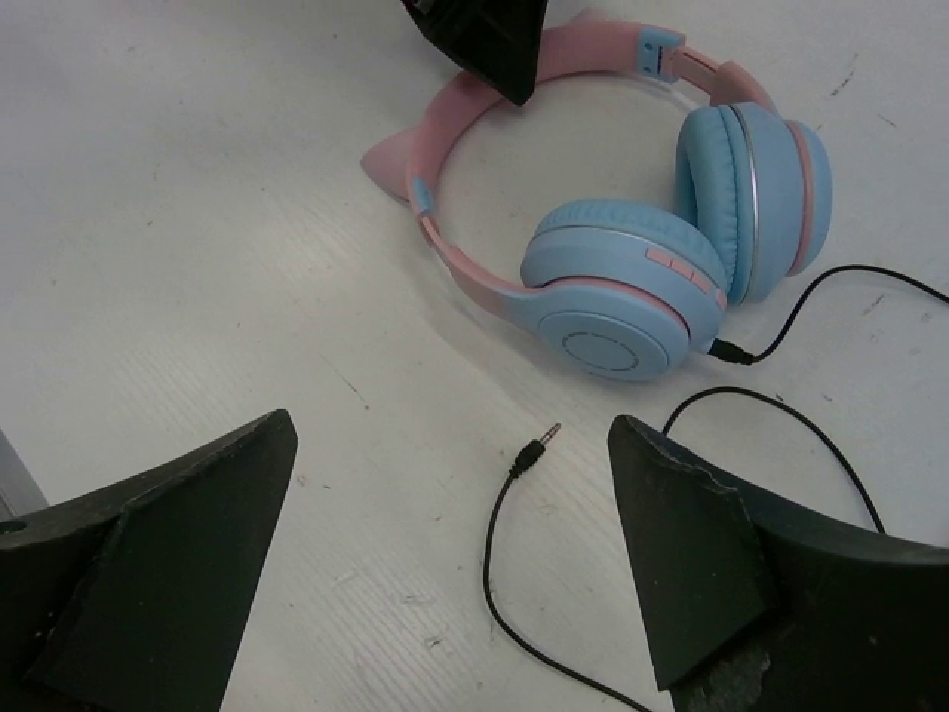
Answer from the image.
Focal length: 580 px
Prompt: Reading the objects left to right like words in a sentence, does the cat ear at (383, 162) come before or after the pink headband?
Response: before

Prompt: In image pixel coordinates, with x growing rightward, does the cat ear have a smaller x value than the blue ear cup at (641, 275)?
Response: yes

Prompt: Would the centre of the photo get closer to the blue ear cup if the blue ear cup were nudged slightly leftward?
Response: yes

Prompt: Pulled directly away from the camera, would the pink headband lead the way ahead of the blue ear cup?
Response: yes

Prompt: With one ping from a sonar on the camera, would it pick up the echo off the cat ear before the one off the blue ear cup?
Response: no

